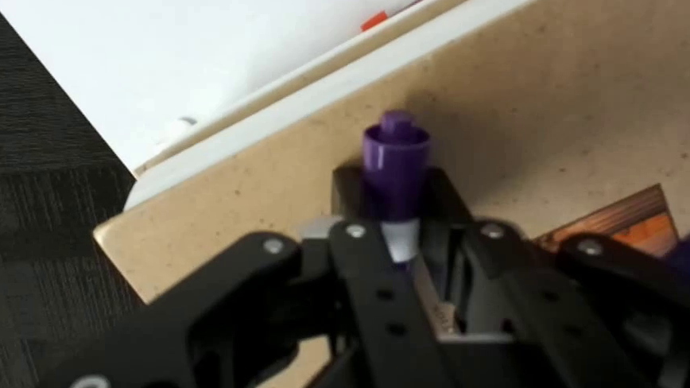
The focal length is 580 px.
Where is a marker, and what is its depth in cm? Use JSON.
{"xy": [397, 141], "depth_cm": 15.6}
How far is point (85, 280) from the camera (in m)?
1.035
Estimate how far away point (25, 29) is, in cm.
25.1
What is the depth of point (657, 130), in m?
0.166
